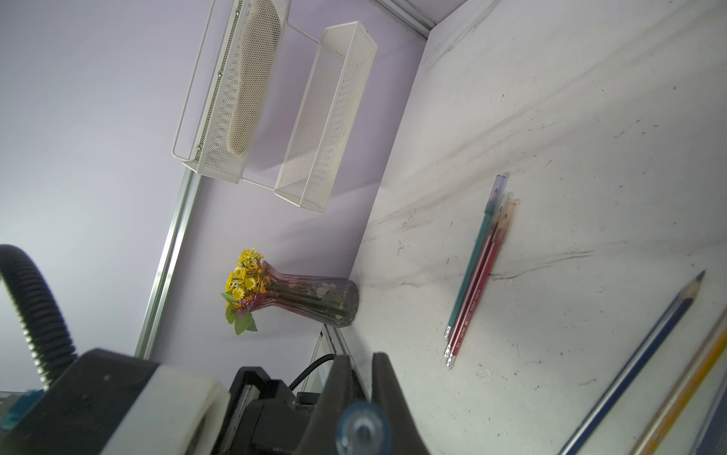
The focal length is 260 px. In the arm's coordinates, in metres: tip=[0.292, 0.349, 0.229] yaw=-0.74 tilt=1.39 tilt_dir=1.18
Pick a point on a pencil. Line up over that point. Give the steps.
Pencil: at (655, 337)
Spot straight below the gripper: (639, 412)
Offset right in the picture: about 0.031 m
Offset up in the picture: about 0.035 m
Picture right, in the arm's axes = (cos(yaw), sin(yaw)) = (cos(-0.74), sin(-0.74)) = (0.738, -0.674)
Picture up, in the arm's axes = (-sin(yaw), cos(yaw)) = (0.674, 0.738)
Move = offset right * picture right + offset up * picture up = 0.031 * (0.738, -0.674) + 0.035 * (0.674, 0.738) = (0.046, 0.005) m
Goal = tip + move = (0.292, 0.349) + (0.046, 0.005) = (0.338, 0.354) m
Distance to move = sqrt(0.046^2 + 0.005^2) = 0.046 m
Lined up to begin with (within 0.02 m)? 0.046 >= 0.02, so no
